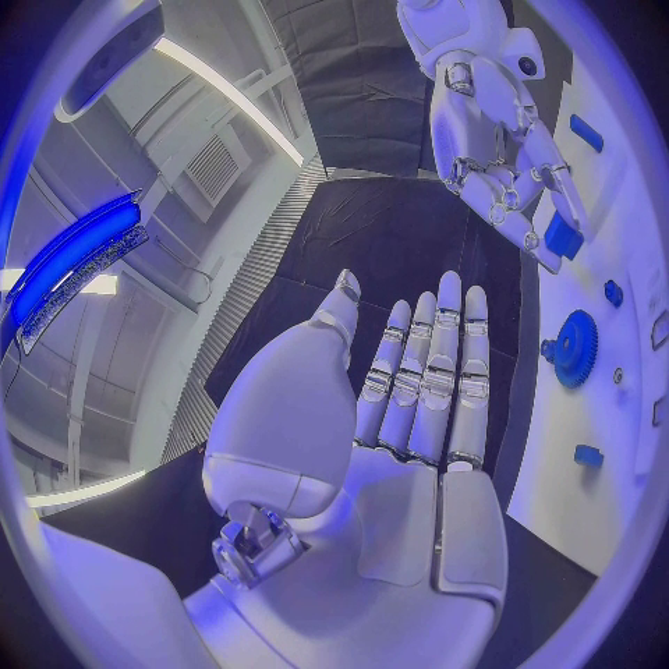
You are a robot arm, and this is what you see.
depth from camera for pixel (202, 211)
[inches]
roughly 59.6 inches
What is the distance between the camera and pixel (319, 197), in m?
roughly 1.273 meters
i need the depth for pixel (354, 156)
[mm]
roughly 1146 millimeters
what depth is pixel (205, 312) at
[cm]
roughly 141.2 centimeters
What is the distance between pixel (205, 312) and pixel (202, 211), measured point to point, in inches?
roughly 36.3 inches
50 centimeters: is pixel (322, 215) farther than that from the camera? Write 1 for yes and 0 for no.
1
